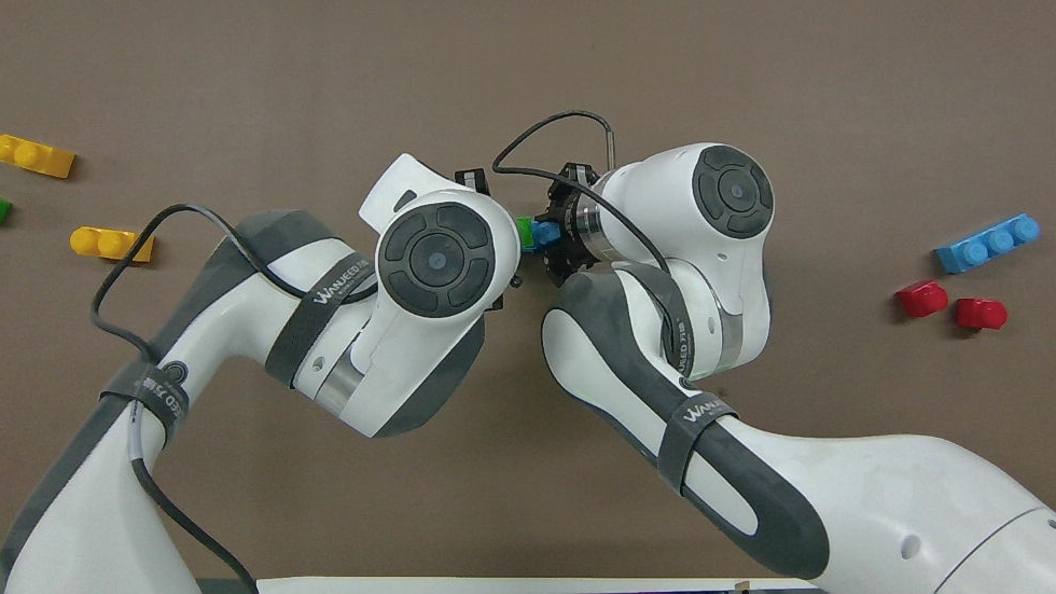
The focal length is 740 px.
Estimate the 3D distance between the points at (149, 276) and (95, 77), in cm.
25.2
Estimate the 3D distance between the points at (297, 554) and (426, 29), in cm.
61.3
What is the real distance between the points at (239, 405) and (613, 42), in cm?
59.4
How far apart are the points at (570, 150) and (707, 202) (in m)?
0.381
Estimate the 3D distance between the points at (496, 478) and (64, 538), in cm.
51.6
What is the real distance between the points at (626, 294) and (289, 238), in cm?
22.8
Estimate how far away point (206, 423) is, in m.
0.821
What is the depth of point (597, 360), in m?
0.495
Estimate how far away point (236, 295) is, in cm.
45.5
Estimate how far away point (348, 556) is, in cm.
81.3
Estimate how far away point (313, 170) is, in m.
0.862
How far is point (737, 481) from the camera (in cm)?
41.4
